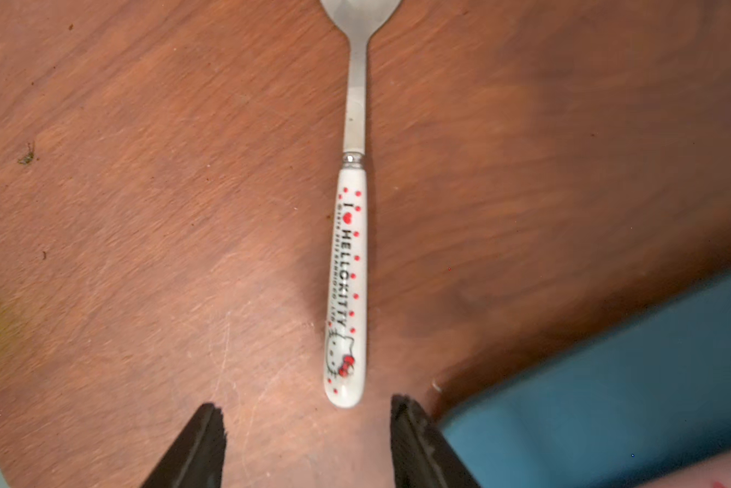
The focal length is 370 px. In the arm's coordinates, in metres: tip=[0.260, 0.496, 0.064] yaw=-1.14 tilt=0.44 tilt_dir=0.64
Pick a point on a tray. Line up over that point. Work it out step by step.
Tray: pixel (655, 346)
Going straight down, the gripper lands at: (324, 361)
Error right in the picture ≈ 0.111 m
Error up in the picture ≈ 0.009 m
Picture right, in the arm's axes = (cos(yaw), sin(yaw)) = (cos(-1.14), sin(-1.14)) = (0.418, -0.909)
Picture up, in the arm's axes = (-sin(yaw), cos(yaw)) = (0.909, 0.418)
Move = error right * picture right + error up * picture up = 0.111 * (0.418, -0.909) + 0.009 * (0.909, 0.418) = (0.055, -0.097) m
New position = tip + move = (0.260, 0.496) + (0.055, -0.097) = (0.315, 0.399) m
Distance to move = sqrt(0.055^2 + (-0.097)^2) = 0.112 m
Lined up already (within 0.02 m)? 0.112 >= 0.02, so no
